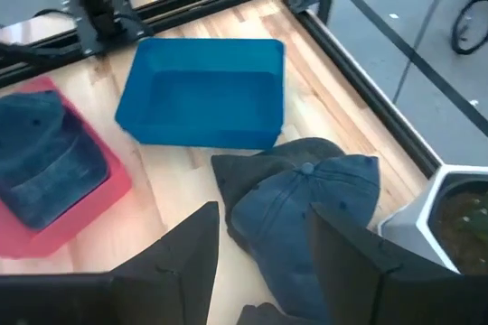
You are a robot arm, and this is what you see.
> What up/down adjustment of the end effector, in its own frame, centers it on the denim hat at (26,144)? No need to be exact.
down: 6cm
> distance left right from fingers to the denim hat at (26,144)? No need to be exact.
left: 30cm
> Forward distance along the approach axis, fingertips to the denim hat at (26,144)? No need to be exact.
28cm
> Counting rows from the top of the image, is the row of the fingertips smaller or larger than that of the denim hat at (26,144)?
larger
